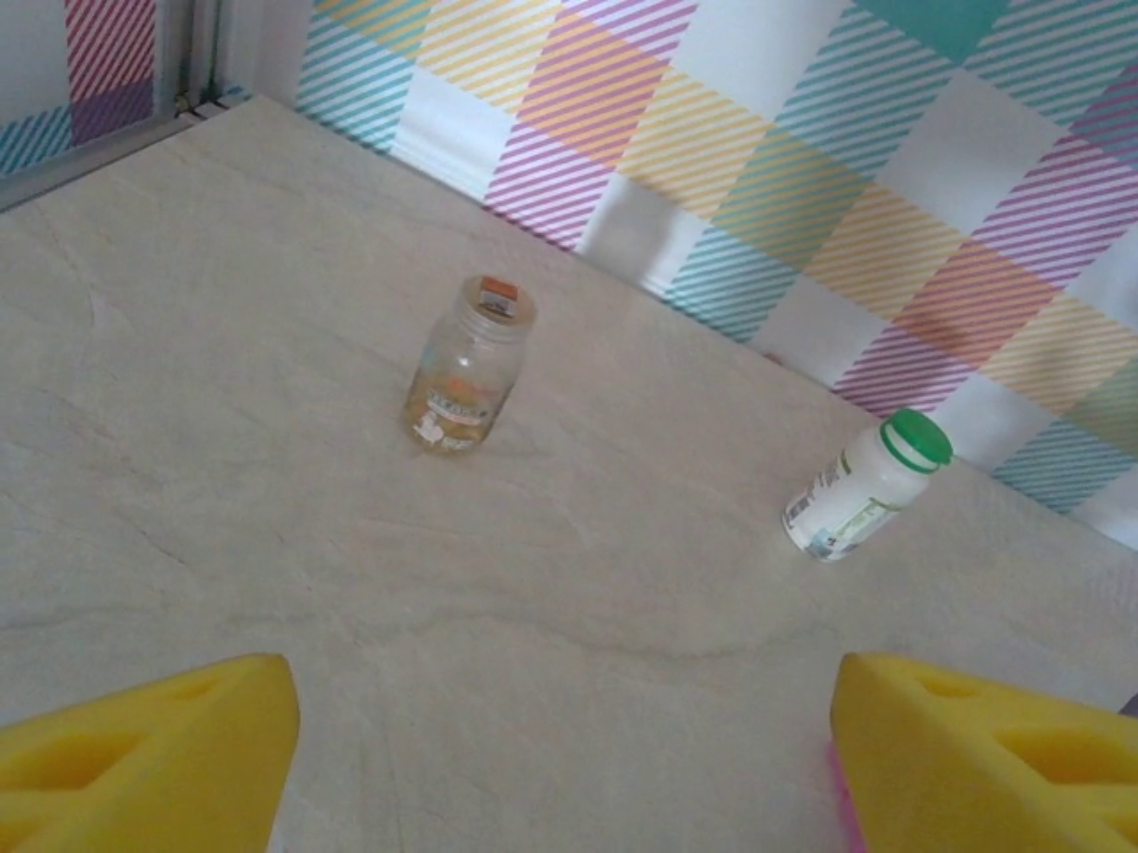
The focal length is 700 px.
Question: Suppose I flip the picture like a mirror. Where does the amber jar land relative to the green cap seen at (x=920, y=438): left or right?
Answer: right

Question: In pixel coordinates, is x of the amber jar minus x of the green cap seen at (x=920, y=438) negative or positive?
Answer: negative

